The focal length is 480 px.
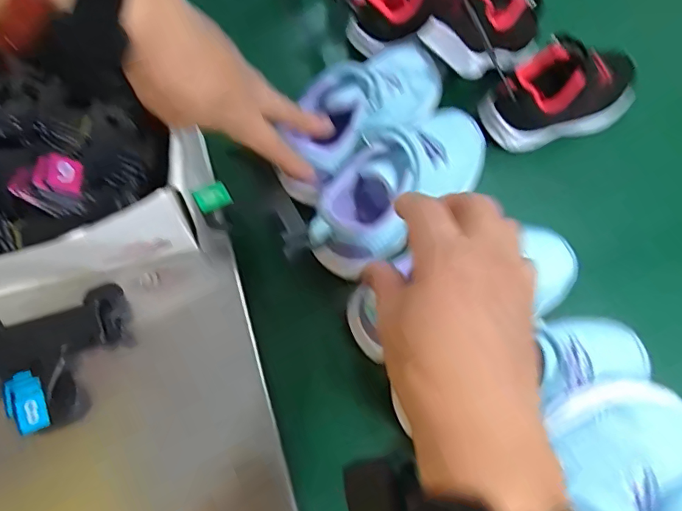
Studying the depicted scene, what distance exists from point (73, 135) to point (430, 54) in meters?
0.30

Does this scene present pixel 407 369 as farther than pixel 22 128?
No

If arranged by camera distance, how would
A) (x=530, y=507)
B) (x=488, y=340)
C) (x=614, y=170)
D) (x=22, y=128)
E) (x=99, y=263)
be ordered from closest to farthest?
(x=530, y=507) < (x=488, y=340) < (x=22, y=128) < (x=99, y=263) < (x=614, y=170)

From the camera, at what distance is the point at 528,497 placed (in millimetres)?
154

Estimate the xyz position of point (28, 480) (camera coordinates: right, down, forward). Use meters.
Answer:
(-0.274, 0.197, 0.419)

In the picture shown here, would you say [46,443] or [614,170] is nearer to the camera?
[46,443]

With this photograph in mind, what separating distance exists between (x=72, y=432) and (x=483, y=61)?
0.50 m

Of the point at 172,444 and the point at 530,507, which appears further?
the point at 172,444

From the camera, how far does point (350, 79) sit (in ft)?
1.26

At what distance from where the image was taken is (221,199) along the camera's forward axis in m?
0.34

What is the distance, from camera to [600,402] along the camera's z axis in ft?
1.00

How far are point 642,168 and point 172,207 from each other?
0.45 m

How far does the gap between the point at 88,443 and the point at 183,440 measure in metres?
0.08

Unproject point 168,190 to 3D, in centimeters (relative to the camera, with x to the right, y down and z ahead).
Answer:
(-10.7, -4.1, 29.6)

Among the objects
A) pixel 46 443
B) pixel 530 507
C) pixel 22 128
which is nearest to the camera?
pixel 530 507

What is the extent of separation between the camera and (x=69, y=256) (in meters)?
0.31

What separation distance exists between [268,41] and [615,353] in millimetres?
440

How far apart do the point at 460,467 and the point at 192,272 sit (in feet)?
0.99

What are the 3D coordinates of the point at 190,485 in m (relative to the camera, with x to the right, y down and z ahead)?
(-0.144, 0.220, 0.458)

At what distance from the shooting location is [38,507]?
0.42 meters

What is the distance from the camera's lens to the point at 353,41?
48.7 centimetres

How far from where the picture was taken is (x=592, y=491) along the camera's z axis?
0.27 meters

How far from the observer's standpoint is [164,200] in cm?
29.8
